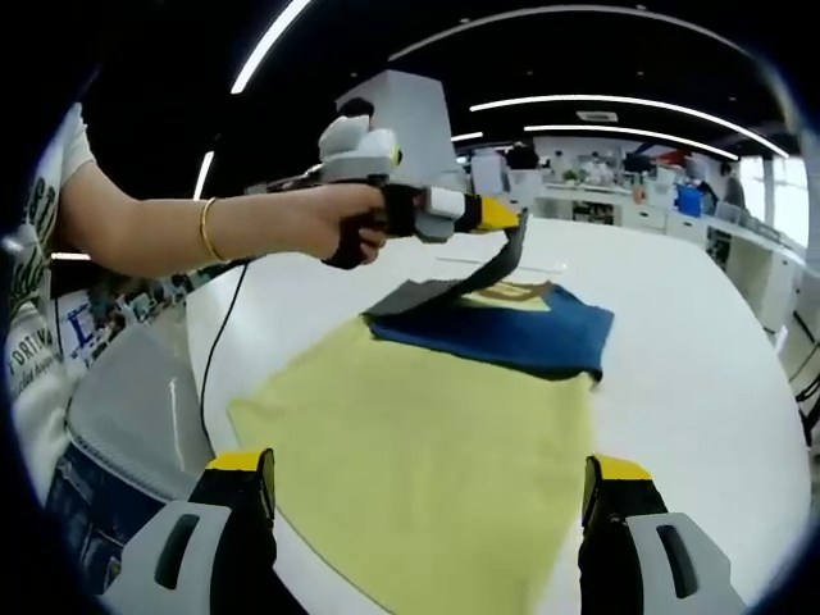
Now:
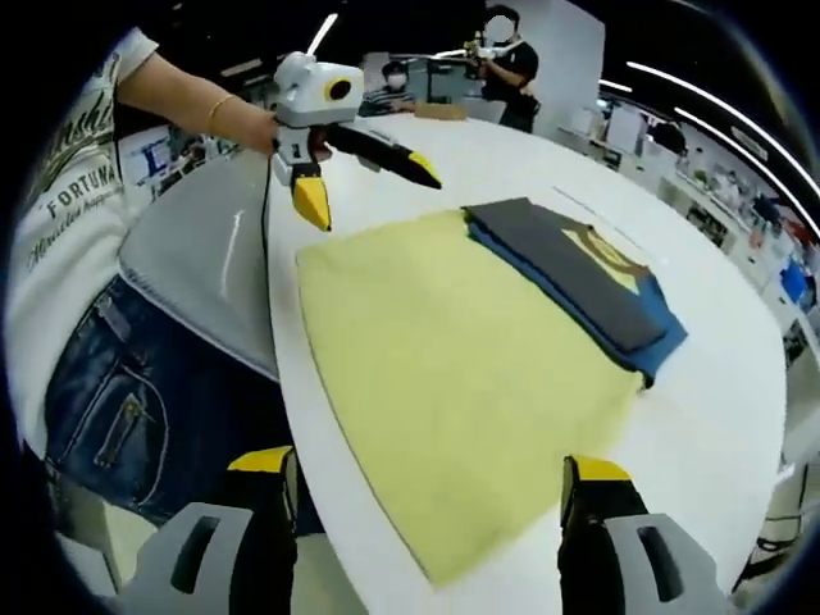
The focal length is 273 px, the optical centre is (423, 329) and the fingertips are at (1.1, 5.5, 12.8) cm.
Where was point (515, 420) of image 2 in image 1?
[478, 478]
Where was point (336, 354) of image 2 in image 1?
[291, 489]
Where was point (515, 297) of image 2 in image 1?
[439, 371]
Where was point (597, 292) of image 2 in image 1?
[509, 329]
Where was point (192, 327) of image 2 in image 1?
[155, 495]
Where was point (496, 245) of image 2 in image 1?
[401, 335]
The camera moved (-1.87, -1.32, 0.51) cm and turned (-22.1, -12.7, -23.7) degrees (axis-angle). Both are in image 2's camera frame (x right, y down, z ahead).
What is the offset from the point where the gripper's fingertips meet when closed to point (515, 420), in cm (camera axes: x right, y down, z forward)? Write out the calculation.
In image 1: (478, 478)
Lens distortion: too large to triangulate
Depth ≈ 18.6 cm
Right of the camera ≈ 6.8 cm
Down from the camera ≈ 6.8 cm
Offset = (right, down, depth) - fingertips = (6.8, 6.8, 18.6) - (1.1, 5.5, 12.8) = (5.7, 1.3, 5.8) cm
Between the fingers? no
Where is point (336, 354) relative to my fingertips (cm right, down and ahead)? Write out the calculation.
In image 1: (291, 489)
Lens distortion: too large to triangulate
Depth ≈ 22.2 cm
Right of the camera ≈ -7.4 cm
Down from the camera ≈ 2.1 cm
Offset = (right, down, depth) - fingertips = (-7.4, 2.1, 22.2) - (1.1, 5.5, 12.8) = (-8.5, -3.4, 9.4) cm
Between the fingers? no
